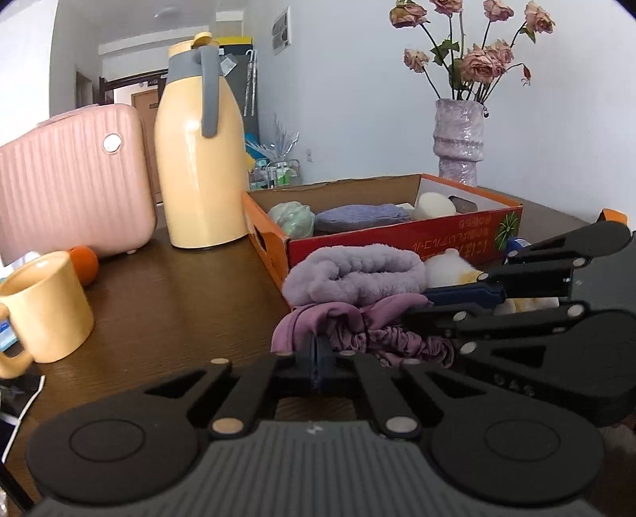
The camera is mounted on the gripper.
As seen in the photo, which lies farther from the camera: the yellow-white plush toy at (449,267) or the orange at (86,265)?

orange

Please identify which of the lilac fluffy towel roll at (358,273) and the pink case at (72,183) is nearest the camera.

lilac fluffy towel roll

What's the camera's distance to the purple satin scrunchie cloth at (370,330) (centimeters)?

18

